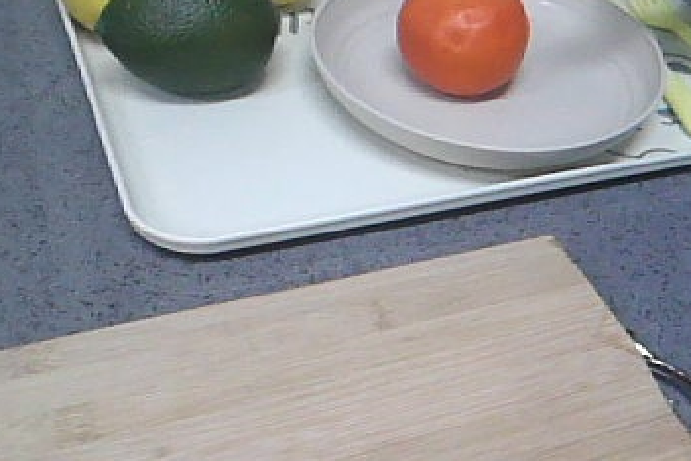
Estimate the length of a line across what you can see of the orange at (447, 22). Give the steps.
Actual span ~ 7.0 cm
Opposite edges: (403, 0), (521, 60)
Span in the image = sqrt((521 - 403)**2 + (60 - 0)**2) = 132 px
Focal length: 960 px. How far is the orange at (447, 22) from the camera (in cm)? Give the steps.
Depth = focal length * actual span / span in the image = 960 * 7.0 / 132 = 50.9 cm
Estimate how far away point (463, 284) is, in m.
0.421
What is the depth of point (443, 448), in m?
0.358
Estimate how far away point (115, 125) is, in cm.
48.7
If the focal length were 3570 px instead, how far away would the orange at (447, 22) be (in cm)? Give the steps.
Depth = focal length * actual span / span in the image = 3570 * 7.0 / 132 = 189.3 cm
